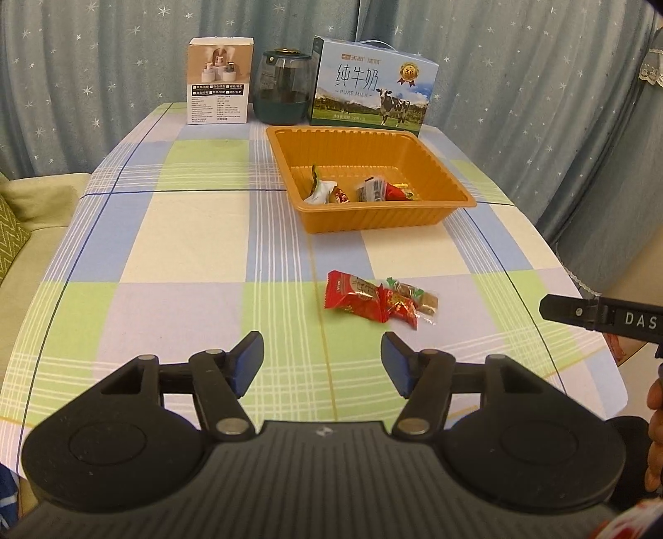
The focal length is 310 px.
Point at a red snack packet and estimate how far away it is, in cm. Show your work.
Position in the image: (348, 292)
Edges: (326, 288), (384, 303)
Span in pixels = √((384 − 326)² + (303 − 288)²) = 60 px
Physical span ≈ 6.1 cm
Depth = focal length × physical span ÷ span in pixels = 310 × 6.1 ÷ 60 = 31.5 cm
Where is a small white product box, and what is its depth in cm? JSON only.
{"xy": [219, 62], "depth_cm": 49.6}
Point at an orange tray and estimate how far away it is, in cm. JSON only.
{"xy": [346, 156], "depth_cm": 50.6}
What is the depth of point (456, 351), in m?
0.301
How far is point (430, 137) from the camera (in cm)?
73.4
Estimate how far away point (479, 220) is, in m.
0.490
